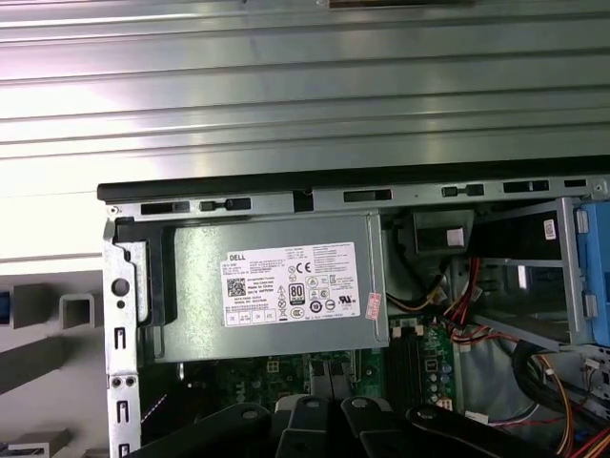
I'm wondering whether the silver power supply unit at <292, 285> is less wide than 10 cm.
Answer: yes
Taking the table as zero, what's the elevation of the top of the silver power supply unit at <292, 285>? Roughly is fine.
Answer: about 16 cm
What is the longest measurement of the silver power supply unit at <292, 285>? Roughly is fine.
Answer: about 12 cm
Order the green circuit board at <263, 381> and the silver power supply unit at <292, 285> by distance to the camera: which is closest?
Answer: the silver power supply unit
